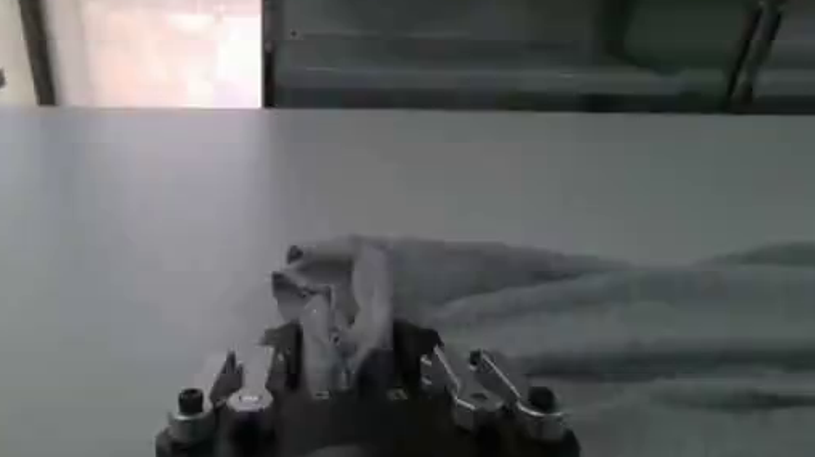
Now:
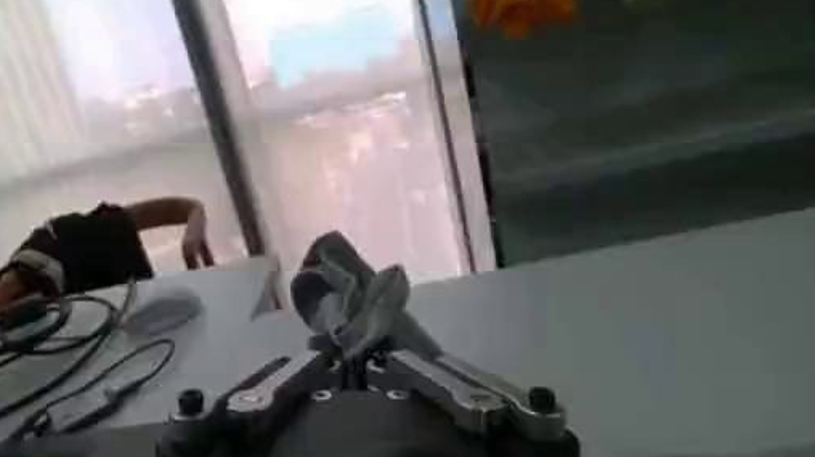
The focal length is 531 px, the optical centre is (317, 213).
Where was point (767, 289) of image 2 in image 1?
[405, 151]
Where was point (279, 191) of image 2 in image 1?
[82, 47]
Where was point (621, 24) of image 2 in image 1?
out of view
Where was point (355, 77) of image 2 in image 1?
out of view
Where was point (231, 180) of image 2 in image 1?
[26, 19]
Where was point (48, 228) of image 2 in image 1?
out of view
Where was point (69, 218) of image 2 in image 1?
out of view
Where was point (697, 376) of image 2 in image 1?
[295, 192]
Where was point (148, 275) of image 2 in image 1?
out of view
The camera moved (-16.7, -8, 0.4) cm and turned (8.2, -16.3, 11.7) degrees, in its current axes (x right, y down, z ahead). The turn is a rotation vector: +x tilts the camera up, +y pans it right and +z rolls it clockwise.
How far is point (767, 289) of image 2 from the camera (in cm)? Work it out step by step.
Match in image 1: (405, 151)
Lens distortion: small
Corrected for the turn = (405, 151) rotated by (-8.2, 16.3, -11.7) degrees = (562, 191)
Parallax in x = 562 - 767 = -205 px
Pixels from centre = 562 - 317 = 245 px
Depth = (focal length · move right - pixels from centre · move ahead) / parallax = (531 · (-16.7) - 245 · 0.4) / (-205) = (-8867.7 - 98) / (-205) = -8965.7 / (-205) = 43.7 cm
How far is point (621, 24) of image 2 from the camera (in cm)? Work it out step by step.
Match in image 1: out of view, so can't triangulate
Depth ≈ 131.7 cm
